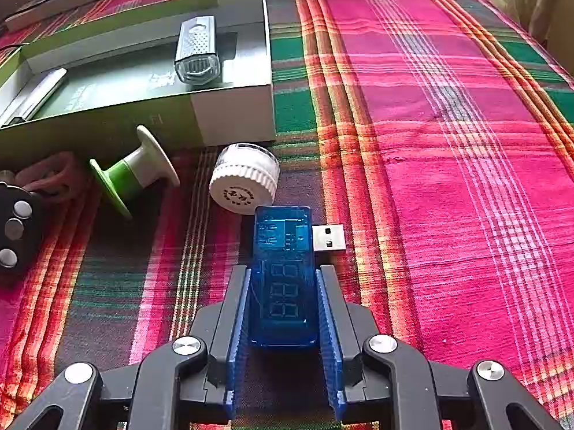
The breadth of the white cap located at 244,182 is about 2.6 centimeters.
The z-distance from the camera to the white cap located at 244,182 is 13.9 centimeters.
